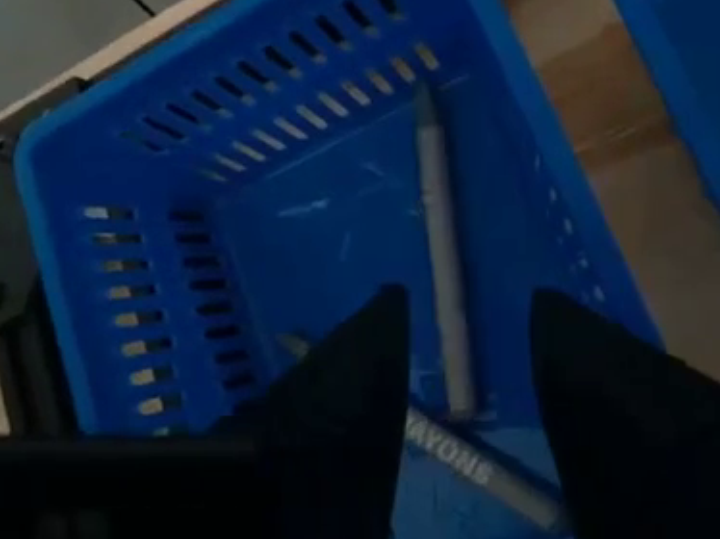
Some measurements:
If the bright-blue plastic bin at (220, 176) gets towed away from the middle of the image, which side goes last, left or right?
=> Right.
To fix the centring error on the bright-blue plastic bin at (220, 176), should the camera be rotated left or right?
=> Left.
